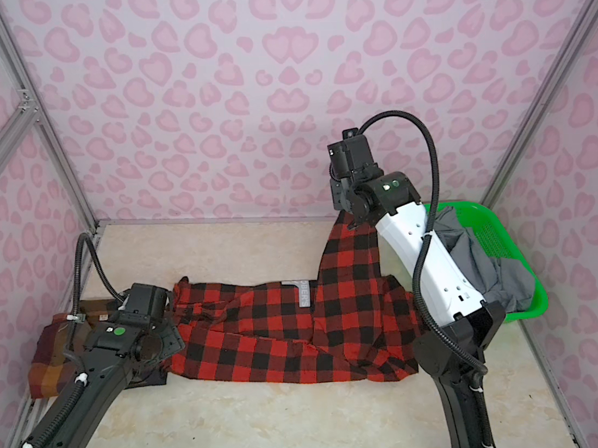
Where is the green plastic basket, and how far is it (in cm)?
(473, 216), 113.4 cm
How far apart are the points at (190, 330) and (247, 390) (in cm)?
18.9
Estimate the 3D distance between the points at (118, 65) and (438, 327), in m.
0.844
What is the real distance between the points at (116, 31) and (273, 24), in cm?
33.1
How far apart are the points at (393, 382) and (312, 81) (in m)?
0.707
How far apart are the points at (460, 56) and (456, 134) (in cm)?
20.6
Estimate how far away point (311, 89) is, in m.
0.961
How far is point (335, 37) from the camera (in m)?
0.879
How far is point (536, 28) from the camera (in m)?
0.860
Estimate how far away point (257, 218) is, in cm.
125.4
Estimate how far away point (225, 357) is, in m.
0.939
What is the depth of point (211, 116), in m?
1.009
